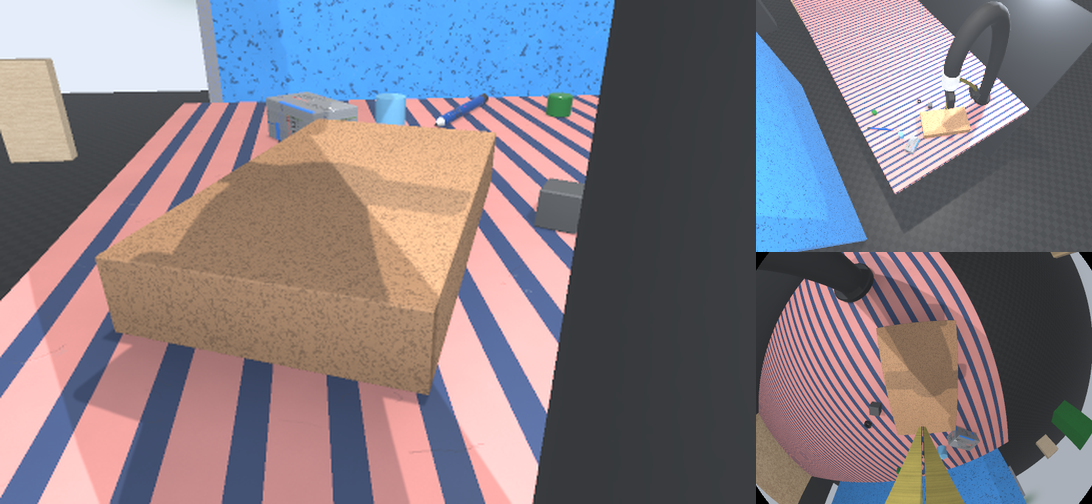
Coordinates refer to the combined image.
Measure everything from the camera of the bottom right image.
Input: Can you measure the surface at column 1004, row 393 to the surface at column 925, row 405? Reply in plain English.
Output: The estimated distance from the surface at column 925, row 405 to the surface at column 1004, row 393 is 131.8 centimetres.
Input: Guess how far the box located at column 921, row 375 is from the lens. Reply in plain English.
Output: The z-distance from the camera to the box located at column 921, row 375 is 21.5 centimetres.
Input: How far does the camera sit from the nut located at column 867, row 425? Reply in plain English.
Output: The distance from the camera to the nut located at column 867, row 425 is 29.4 centimetres.
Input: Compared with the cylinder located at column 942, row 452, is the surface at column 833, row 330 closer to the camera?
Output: Yes.
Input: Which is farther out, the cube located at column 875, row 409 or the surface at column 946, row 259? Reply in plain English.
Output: Of the pair the cube located at column 875, row 409 and the surface at column 946, row 259, the one farther out is the surface at column 946, row 259.
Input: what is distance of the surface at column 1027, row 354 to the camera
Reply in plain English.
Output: The distance from the camera to the surface at column 1027, row 354 is 103.5 centimetres.
